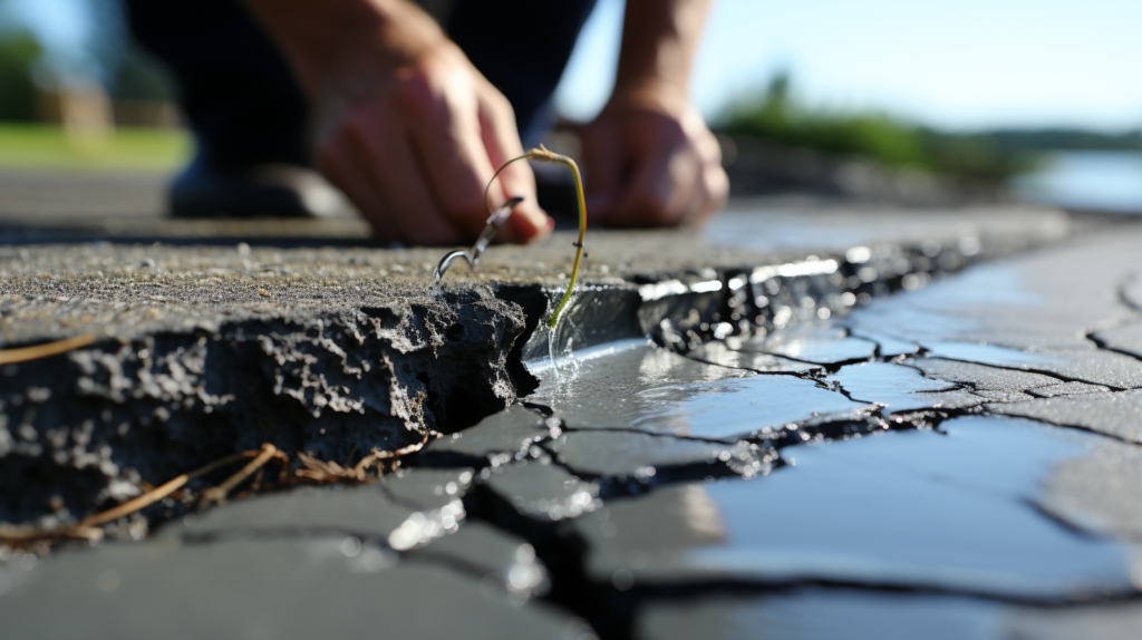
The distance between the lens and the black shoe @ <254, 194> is 76 centimeters.
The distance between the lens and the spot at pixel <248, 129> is 85 centimeters.
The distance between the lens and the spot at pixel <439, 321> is 32 centimeters.
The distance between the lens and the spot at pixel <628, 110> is 62 centimeters.
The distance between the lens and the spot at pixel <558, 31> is 90 centimeters.
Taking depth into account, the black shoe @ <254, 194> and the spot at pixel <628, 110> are 33 centimeters apart.
